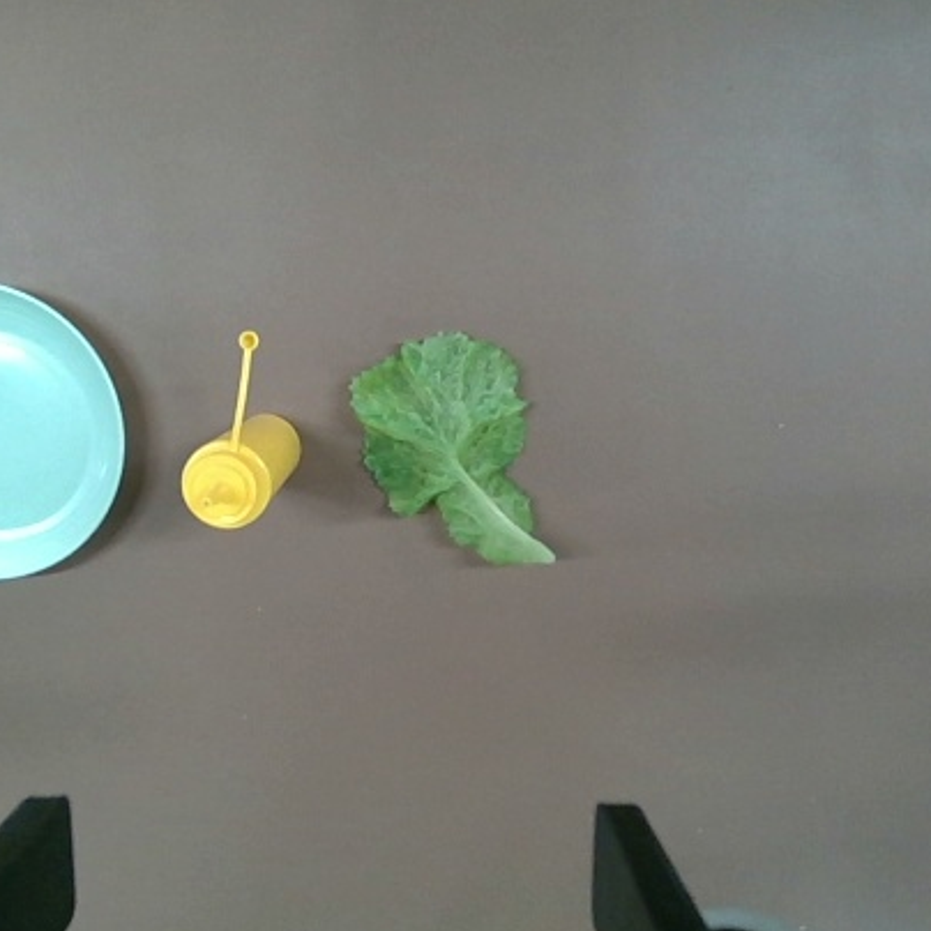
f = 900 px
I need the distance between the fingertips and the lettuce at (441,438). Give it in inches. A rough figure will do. 17 inches.
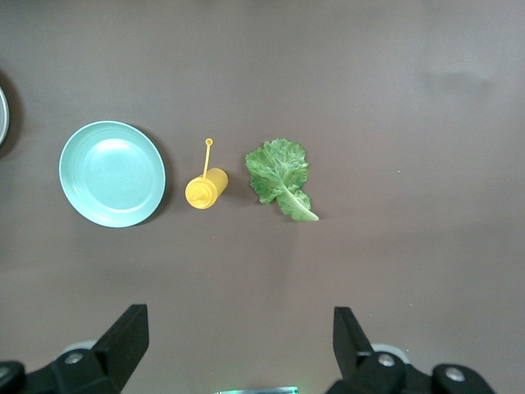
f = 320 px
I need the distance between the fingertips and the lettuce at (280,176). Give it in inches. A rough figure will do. 17 inches.
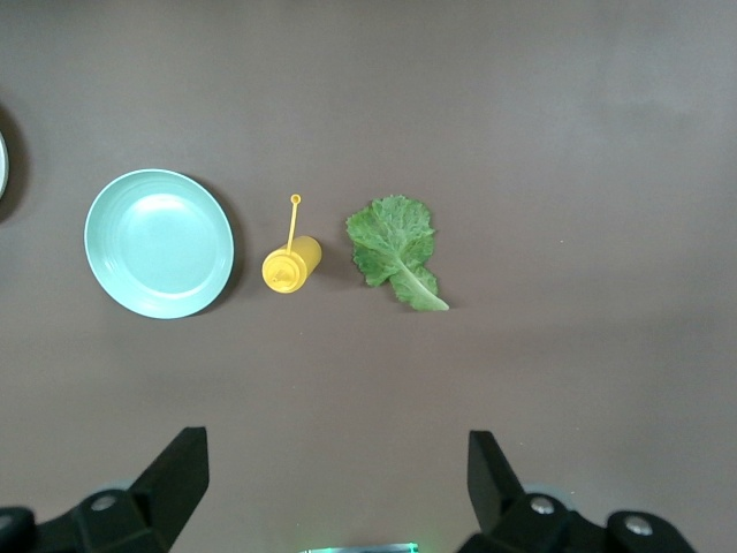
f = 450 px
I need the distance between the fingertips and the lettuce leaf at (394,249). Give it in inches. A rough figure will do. 17 inches.
